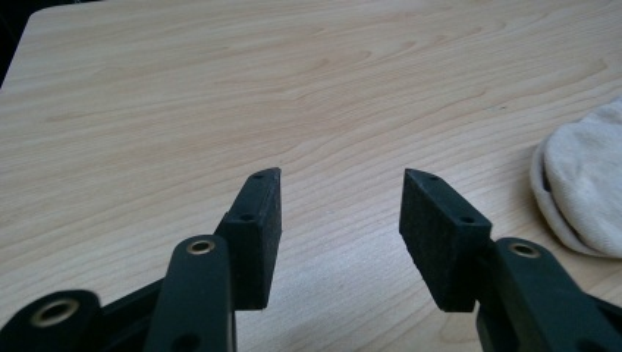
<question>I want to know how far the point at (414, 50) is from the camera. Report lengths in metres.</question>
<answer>Around 0.295m</answer>
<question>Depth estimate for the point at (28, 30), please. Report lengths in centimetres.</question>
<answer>Around 31.8cm</answer>
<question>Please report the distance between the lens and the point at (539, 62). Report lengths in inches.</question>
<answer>Around 11.0in</answer>
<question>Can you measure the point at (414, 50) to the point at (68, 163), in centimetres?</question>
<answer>Around 28.7cm</answer>
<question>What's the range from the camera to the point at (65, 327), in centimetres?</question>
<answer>Around 5.0cm</answer>
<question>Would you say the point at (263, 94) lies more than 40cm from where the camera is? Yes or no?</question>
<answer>No</answer>
